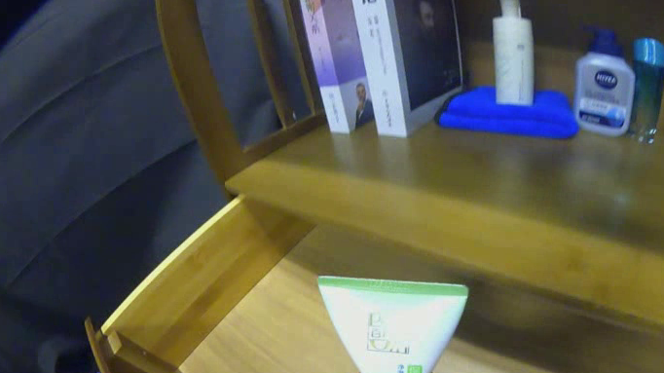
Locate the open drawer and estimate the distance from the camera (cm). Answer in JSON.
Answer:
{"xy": [202, 279], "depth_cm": 28.3}

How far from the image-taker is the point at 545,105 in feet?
0.894

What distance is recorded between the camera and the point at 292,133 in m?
0.372

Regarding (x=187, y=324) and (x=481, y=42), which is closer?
(x=187, y=324)

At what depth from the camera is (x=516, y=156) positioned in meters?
0.228

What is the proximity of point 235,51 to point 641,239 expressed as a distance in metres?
0.905

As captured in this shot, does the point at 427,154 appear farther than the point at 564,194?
Yes

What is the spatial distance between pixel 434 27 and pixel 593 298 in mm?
325

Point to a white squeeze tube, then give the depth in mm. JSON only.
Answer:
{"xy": [392, 347], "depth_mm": 96}

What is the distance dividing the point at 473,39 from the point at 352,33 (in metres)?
0.187

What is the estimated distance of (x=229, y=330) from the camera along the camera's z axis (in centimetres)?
27.6

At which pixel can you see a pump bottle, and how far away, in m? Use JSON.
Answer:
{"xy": [512, 45], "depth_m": 0.266}

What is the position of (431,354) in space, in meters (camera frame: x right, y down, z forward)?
(0.033, 0.066, 0.092)

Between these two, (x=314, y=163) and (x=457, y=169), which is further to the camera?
(x=314, y=163)

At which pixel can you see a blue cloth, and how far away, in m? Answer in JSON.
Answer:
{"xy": [503, 115], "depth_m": 0.268}

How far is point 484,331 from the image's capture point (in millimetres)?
202

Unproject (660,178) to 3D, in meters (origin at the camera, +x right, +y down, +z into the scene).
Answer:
(0.259, -0.030, 0.157)

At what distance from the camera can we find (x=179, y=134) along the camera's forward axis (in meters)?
0.785

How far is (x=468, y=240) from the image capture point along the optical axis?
158 mm

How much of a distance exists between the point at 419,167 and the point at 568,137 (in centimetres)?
15.3

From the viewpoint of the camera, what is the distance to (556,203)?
16.5cm

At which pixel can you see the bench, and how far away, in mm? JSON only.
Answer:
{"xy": [552, 210], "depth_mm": 160}

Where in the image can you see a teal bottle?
[648, 84]
